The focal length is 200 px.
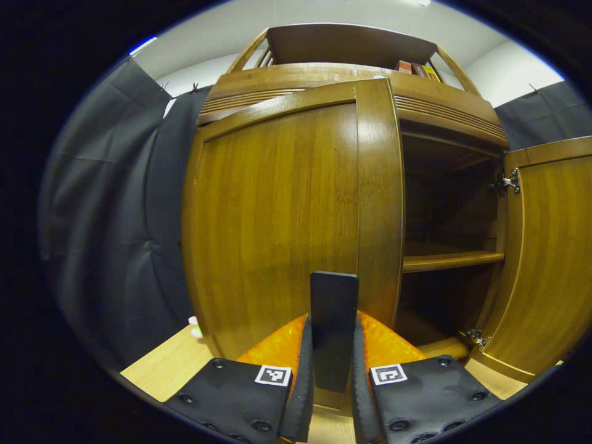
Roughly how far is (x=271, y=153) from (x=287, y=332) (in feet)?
0.548

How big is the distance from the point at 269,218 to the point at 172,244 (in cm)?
89.4

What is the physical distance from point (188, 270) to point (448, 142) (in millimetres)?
455

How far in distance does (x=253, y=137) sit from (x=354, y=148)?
108 millimetres

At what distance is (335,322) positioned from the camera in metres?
0.107

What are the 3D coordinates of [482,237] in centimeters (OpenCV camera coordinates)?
(39.5, 3.6, 28.1)

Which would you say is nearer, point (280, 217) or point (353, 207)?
point (353, 207)

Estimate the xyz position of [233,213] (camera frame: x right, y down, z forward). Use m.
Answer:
(-0.065, -0.011, 0.198)

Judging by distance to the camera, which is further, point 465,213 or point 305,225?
point 465,213

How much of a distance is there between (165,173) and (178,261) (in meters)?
0.495

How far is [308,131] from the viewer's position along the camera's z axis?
0.159 m

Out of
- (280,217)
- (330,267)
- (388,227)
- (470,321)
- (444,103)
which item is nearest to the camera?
(388,227)

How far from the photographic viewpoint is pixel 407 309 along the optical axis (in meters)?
0.543

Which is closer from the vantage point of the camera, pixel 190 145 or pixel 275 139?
pixel 275 139

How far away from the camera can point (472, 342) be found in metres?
0.231

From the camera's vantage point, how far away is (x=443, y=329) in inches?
14.07

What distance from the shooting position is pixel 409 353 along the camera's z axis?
62mm

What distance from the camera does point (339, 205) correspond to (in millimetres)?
147

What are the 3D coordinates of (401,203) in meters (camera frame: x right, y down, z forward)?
(0.074, -0.016, 0.124)

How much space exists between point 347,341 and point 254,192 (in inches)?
6.35

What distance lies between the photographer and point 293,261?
0.163m

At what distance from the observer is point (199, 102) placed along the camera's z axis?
843 millimetres

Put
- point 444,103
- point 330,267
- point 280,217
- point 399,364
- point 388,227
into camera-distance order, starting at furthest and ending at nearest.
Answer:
point 444,103, point 280,217, point 330,267, point 388,227, point 399,364
